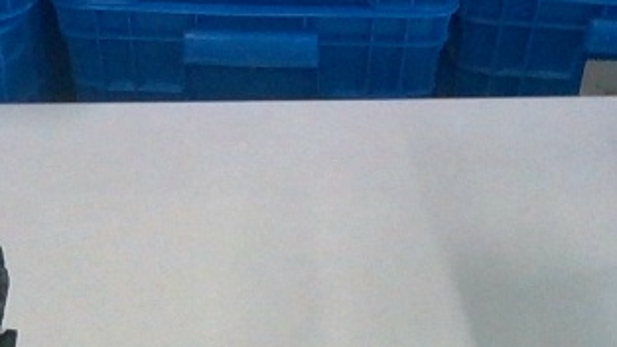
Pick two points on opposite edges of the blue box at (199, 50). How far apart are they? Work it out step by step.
Actual size ≈ 29.1 cm
Edges: (69, 49), (437, 54)
Apparent size = √((437 − 69)² + (54 − 49)²) = 368 px
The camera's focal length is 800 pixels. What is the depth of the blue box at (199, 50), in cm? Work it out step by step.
Depth = focal length × actual size ÷ apparent size = 800 × 29.1 ÷ 368 = 63.3 cm
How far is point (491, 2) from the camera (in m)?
0.65
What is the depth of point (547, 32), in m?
0.66
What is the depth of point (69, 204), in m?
0.49
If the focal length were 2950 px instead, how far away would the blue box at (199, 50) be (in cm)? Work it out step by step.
Depth = focal length × actual size ÷ apparent size = 2950 × 29.1 ÷ 368 = 233.3 cm
